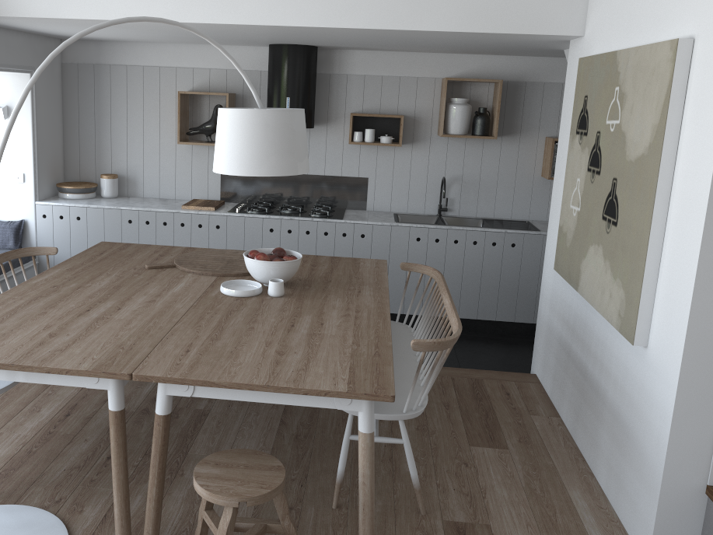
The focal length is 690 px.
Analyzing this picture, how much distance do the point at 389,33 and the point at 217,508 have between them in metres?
2.97

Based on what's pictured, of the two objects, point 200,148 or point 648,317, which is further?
point 200,148

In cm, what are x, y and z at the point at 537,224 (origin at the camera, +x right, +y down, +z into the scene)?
(154, -37, 601)

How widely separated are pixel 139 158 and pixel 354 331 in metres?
3.94

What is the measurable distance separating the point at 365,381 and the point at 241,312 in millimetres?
890

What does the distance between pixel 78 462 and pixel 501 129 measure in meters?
4.36

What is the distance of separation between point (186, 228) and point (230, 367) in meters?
3.42

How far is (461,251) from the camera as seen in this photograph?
225 inches

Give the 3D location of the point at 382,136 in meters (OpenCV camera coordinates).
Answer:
(0.21, -1.12, 5.87)

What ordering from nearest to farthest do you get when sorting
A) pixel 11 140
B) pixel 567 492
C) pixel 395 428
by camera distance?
pixel 567 492
pixel 395 428
pixel 11 140

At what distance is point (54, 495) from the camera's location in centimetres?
294

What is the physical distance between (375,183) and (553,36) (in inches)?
93.4

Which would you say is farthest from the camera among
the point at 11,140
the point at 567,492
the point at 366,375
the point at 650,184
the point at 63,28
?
the point at 11,140

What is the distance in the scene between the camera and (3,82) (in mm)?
5485

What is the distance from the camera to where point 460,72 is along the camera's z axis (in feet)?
19.5

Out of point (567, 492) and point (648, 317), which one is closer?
point (648, 317)

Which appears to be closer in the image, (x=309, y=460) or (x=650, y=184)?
(x=650, y=184)

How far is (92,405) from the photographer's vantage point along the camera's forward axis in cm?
378

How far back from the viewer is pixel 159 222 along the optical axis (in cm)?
573

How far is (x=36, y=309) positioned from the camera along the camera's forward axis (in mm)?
3007

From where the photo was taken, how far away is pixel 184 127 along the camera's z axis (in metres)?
5.95

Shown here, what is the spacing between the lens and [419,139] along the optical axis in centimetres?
606

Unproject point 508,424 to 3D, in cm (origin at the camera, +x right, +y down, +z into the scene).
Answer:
(84, 87, 394)
